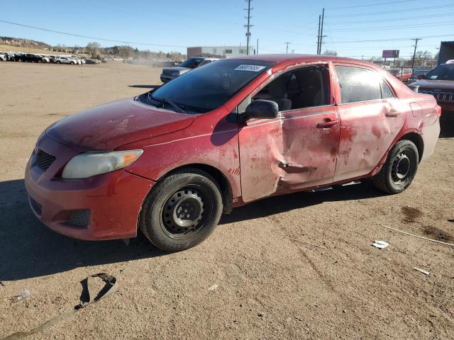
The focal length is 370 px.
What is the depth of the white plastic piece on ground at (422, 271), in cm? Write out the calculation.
Edges: (413, 267), (429, 274)
Physical size ≈ 15.5 cm
Size in the image = sqrt((429 - 413)^2 + (274 - 267)^2) = 17 px
Depth = focal length * physical size / size in the image = 370 * 15.5 / 17 = 337.4 cm
